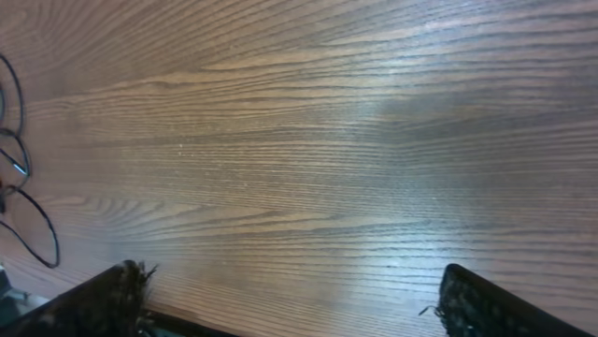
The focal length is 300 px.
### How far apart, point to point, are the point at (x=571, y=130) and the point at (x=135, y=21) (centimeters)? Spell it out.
Forty-two centimetres.

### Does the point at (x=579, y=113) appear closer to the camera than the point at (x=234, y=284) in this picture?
Yep.

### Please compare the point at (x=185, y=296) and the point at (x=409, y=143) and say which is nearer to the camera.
The point at (x=409, y=143).

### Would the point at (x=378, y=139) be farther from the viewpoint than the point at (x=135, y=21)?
Nope.

